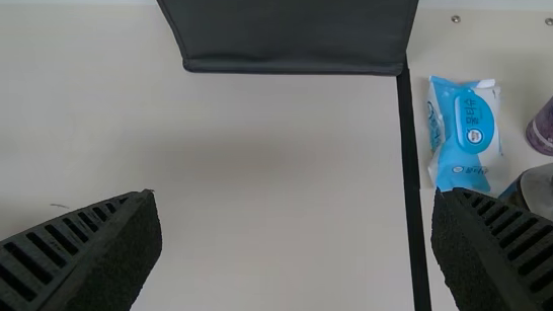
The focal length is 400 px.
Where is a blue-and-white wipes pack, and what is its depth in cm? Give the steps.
Location: (464, 109)
Edge pixels: (431, 136), (500, 135)
Size in the image = sqrt((500 - 431)^2 + (136 - 135)^2) = 69 px
Physical size: about 7.7 cm
Distance = focal length * physical size / size in the image = 400 * 7.7 / 69 = 44.6 cm
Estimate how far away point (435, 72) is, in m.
0.55
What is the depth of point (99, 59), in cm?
55.0
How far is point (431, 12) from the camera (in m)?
0.60
